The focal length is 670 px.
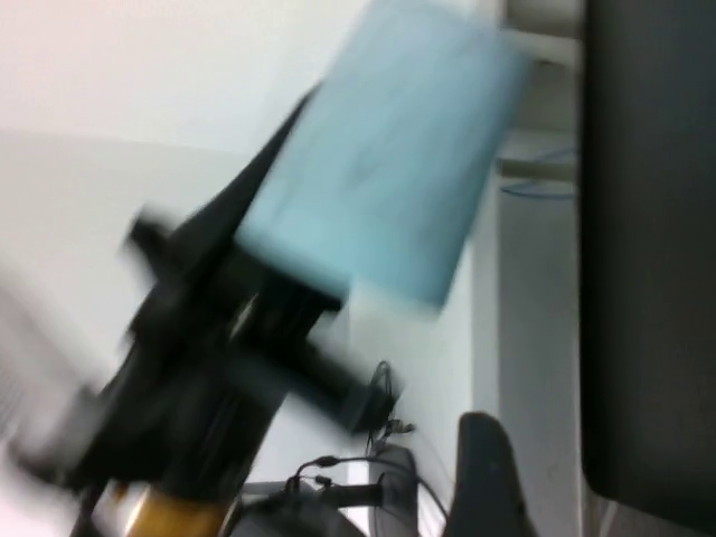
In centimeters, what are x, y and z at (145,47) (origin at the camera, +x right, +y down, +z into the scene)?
(-28.5, -32.3, 95.8)

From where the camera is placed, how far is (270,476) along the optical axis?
120.1 centimetres

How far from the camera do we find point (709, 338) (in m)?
0.435

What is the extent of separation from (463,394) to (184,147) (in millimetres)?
717

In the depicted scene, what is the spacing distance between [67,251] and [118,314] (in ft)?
0.445

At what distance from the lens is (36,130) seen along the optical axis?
3.844 ft

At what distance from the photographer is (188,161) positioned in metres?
1.202

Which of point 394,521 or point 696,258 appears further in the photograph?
point 394,521

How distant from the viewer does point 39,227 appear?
1143mm

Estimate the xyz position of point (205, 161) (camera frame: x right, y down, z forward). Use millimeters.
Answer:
(-256, -206, 1208)

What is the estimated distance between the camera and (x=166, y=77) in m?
1.028

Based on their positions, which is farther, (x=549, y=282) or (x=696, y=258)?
(x=549, y=282)

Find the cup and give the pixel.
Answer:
(380,157)

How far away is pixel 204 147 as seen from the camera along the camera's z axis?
1224 mm

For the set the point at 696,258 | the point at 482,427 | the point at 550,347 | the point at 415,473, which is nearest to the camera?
the point at 482,427

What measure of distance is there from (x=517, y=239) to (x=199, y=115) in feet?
2.156

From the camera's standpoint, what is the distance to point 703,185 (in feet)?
1.561

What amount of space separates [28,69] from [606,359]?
916 mm
